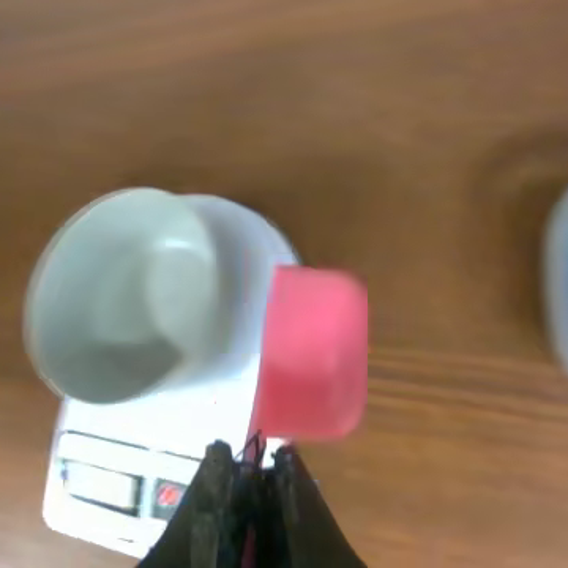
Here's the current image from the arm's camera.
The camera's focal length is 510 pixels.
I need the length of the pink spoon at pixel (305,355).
around 0.039m
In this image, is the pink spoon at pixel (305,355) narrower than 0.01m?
no
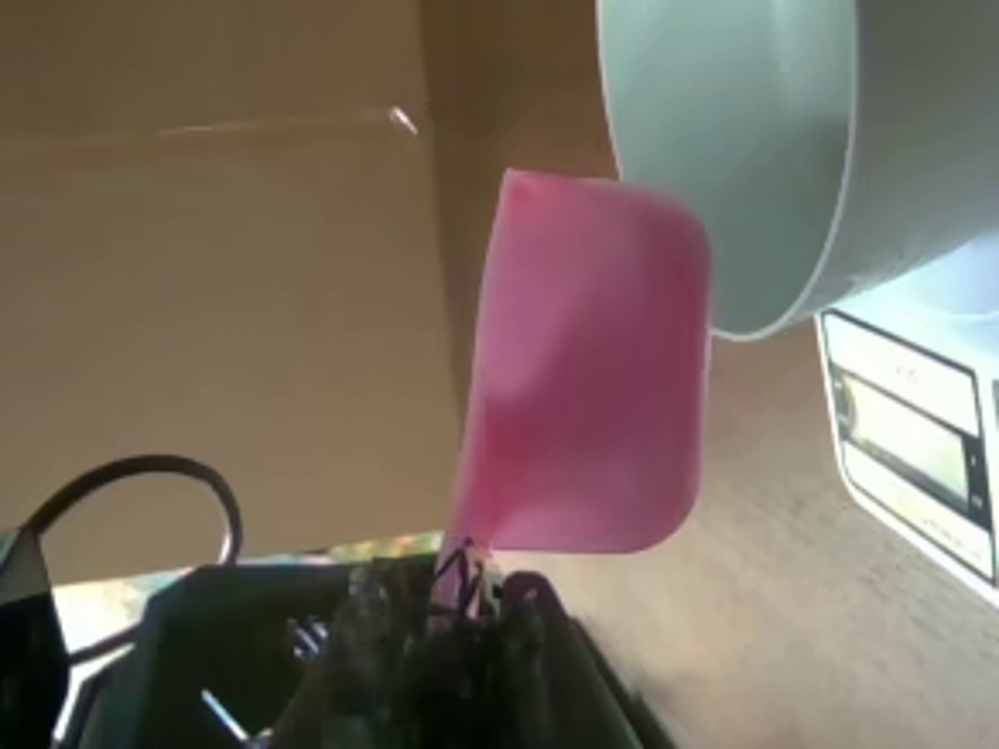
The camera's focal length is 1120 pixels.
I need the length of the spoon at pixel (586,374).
around 0.039m
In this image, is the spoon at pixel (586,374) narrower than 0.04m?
yes
